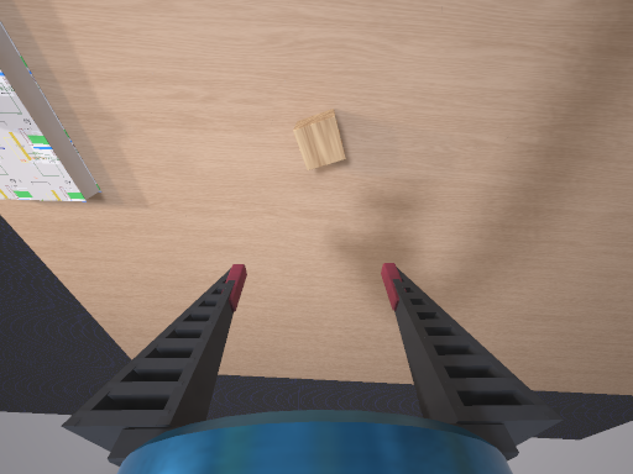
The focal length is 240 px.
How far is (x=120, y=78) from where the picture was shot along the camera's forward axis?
292 millimetres

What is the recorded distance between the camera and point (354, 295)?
1.748 feet

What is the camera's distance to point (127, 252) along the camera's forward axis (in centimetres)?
47.1

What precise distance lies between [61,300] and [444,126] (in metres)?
2.63

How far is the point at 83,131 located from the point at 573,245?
0.82m

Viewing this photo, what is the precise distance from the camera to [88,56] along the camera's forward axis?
0.28 metres

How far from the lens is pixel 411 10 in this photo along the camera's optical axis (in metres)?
0.25

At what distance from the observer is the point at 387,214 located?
0.40 meters

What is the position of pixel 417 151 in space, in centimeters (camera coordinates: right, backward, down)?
(14.3, -33.5, -12.2)

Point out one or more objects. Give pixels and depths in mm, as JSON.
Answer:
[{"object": "cube", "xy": [319, 140], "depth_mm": 281}]

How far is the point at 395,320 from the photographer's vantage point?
58.6 centimetres

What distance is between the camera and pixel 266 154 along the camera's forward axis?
34.4 centimetres

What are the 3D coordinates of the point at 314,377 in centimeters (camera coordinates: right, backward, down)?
(-0.6, -79.8, 47.4)

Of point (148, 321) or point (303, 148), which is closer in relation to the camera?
point (303, 148)

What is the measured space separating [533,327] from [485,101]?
593 mm

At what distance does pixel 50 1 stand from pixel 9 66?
0.295 feet

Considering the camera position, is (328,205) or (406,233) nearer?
(328,205)

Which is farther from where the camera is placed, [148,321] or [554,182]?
[148,321]
